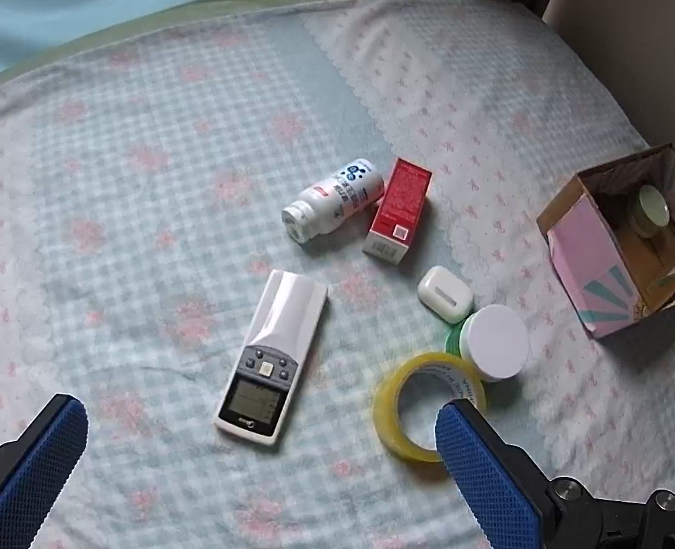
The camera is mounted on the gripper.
What's the camera's distance to the point at (593, 454)?
[1] 37 cm
[2] 61 cm
Answer:
1
What's the camera's distance to the point at (328, 331)?
[1] 39 cm
[2] 181 cm
[3] 84 cm
[4] 18 cm
Answer:
1
What's the camera's distance to the point at (72, 174)?
[1] 41 cm
[2] 20 cm
Answer:
1
What's the camera's distance to the point at (243, 37)?
[1] 54 cm
[2] 28 cm
Answer:
1
What's the camera's distance to the point at (379, 192)?
[1] 15 cm
[2] 9 cm
[3] 43 cm
[4] 26 cm
Answer:
3
